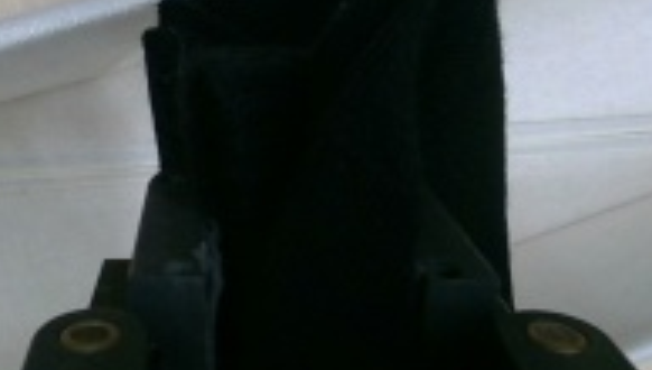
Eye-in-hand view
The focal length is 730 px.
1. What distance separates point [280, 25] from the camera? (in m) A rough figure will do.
About 0.10 metres
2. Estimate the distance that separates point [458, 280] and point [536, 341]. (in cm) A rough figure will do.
About 1 centimetre
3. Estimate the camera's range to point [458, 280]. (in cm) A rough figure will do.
About 8 centimetres
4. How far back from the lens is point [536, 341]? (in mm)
About 76 millimetres
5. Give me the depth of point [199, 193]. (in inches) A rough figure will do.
About 3 inches
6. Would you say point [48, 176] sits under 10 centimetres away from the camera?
No
